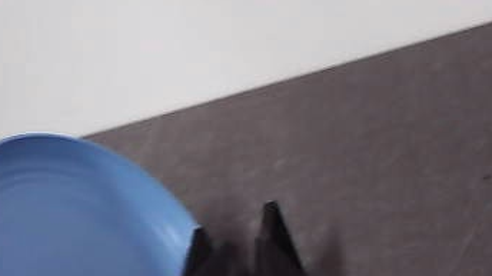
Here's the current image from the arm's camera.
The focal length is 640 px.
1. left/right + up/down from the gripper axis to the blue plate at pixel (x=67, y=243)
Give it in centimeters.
Left: 11.0cm; down: 15.4cm
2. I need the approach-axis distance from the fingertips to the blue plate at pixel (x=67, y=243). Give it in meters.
0.241m
